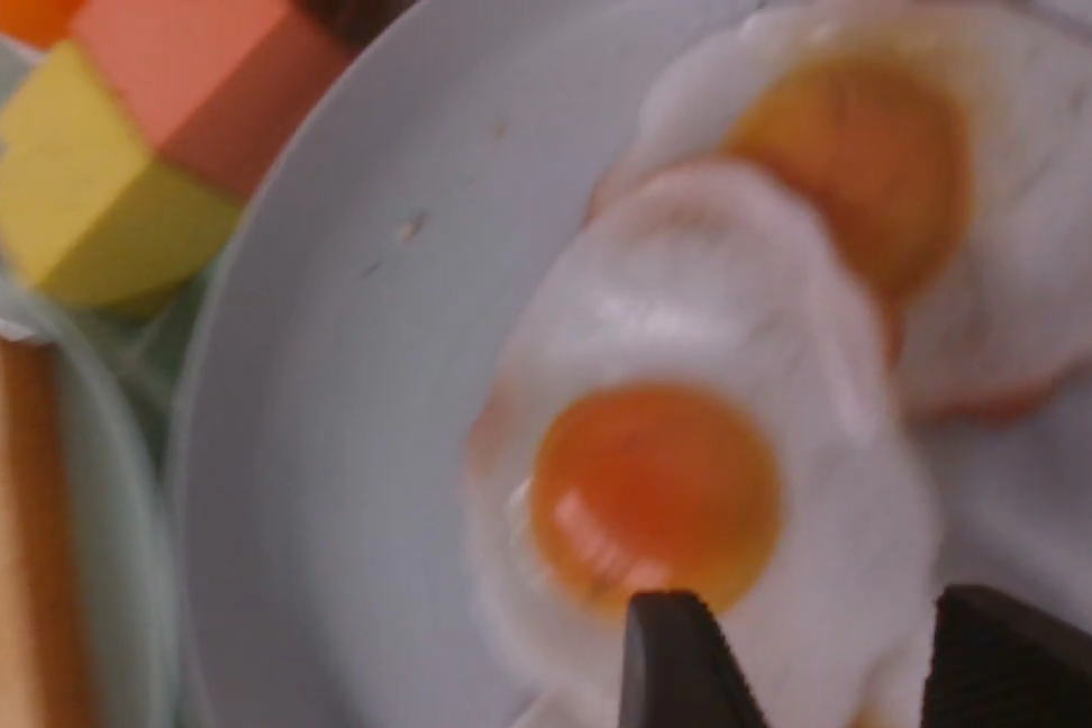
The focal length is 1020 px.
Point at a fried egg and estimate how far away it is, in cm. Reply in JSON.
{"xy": [707, 476], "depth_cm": 15.1}
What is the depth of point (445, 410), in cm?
19.7
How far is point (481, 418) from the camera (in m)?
0.179
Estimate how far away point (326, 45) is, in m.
0.196
